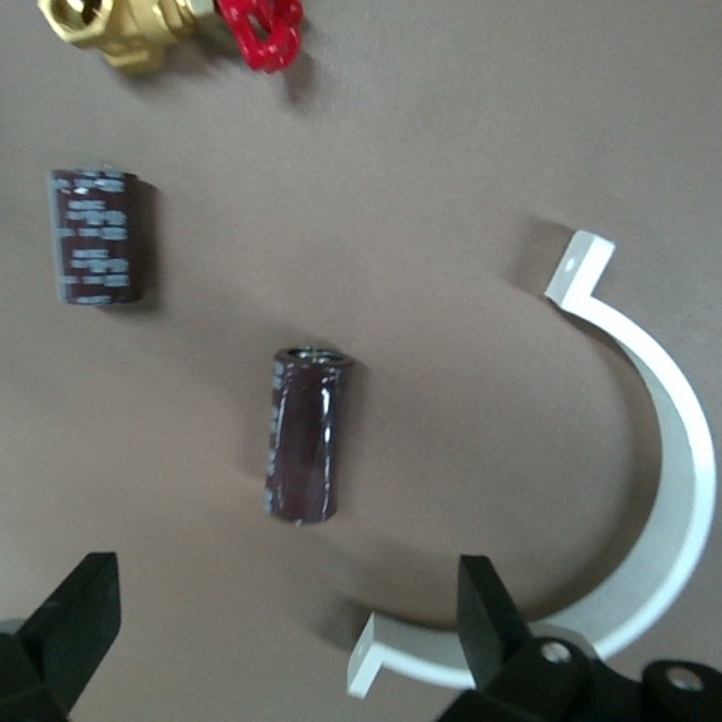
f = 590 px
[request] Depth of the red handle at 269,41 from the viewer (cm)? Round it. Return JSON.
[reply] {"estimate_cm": 18}
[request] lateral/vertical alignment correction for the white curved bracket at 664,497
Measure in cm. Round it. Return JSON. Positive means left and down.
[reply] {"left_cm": -14, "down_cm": -1}
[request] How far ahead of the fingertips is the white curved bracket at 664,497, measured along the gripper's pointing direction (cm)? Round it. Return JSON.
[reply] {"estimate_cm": 6}
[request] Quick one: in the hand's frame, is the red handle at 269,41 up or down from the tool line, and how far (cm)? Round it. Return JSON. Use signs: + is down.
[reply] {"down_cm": -16}
